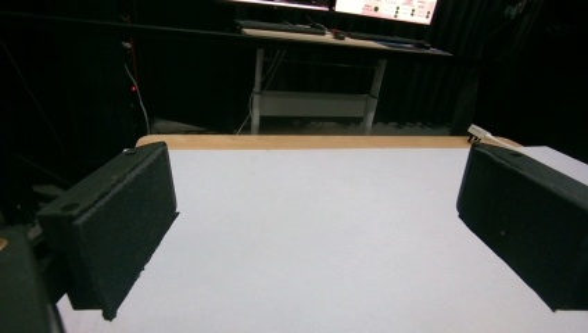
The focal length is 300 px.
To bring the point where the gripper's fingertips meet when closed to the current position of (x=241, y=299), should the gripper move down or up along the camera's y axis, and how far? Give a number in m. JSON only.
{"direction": "down", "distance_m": 0.101}

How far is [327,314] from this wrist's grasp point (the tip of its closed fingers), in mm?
163

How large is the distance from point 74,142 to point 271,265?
1.370m

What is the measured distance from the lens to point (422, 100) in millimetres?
2352

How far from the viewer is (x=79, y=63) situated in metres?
1.184

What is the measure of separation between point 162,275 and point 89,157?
1.370 m

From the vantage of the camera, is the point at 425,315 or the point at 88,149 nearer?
the point at 425,315

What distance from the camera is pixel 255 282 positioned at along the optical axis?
24.9 centimetres

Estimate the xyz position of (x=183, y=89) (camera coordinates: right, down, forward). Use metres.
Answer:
(-0.690, -0.482, 1.875)

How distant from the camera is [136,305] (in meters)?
0.215

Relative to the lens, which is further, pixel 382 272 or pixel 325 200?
pixel 325 200

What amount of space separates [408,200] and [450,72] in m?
2.263

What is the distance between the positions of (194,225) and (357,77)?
210.3 cm

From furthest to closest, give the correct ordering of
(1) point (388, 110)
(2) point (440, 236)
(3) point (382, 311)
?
1. (1) point (388, 110)
2. (2) point (440, 236)
3. (3) point (382, 311)

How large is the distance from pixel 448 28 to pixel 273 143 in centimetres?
197.7

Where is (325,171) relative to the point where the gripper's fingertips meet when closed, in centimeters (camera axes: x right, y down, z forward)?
(3.5, 0.5, 32.3)

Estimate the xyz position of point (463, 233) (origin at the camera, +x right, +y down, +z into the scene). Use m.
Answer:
(0.194, 0.077, 0.343)

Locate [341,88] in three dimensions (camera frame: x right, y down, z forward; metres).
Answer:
(0.352, -0.582, 2.228)

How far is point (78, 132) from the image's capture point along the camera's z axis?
126.7cm

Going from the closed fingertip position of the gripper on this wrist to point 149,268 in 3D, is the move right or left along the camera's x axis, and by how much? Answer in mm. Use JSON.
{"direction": "left", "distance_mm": 129}

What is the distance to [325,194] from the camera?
1.248 ft

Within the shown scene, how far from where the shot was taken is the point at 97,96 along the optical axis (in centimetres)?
128.0

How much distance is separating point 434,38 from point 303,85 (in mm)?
932

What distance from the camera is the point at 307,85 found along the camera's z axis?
7.206 ft

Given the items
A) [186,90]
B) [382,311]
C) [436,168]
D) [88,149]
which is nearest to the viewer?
[382,311]

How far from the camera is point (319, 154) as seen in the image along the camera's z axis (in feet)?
1.583

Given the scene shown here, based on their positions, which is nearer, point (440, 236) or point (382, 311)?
point (382, 311)
